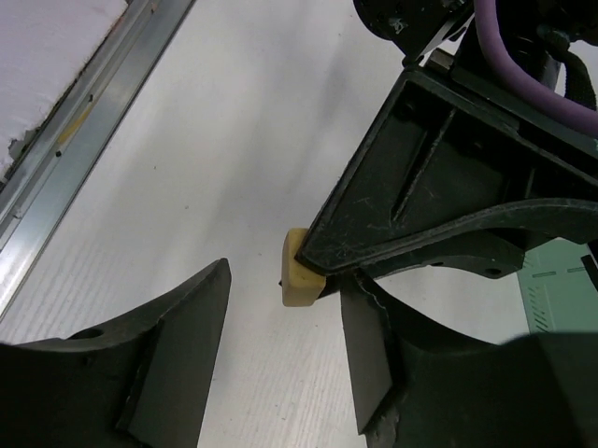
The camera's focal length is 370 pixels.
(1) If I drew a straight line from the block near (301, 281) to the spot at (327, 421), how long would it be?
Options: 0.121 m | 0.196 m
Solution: 0.196 m
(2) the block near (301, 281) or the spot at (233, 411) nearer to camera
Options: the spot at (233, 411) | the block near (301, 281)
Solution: the block near (301, 281)
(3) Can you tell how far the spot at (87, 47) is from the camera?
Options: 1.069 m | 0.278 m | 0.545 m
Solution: 0.278 m
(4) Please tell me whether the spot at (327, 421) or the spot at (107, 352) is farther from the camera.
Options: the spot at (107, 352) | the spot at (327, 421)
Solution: the spot at (327, 421)
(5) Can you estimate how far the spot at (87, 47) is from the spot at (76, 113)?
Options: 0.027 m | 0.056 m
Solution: 0.056 m
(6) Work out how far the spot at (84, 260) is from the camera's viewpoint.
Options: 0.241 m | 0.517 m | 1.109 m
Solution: 0.241 m
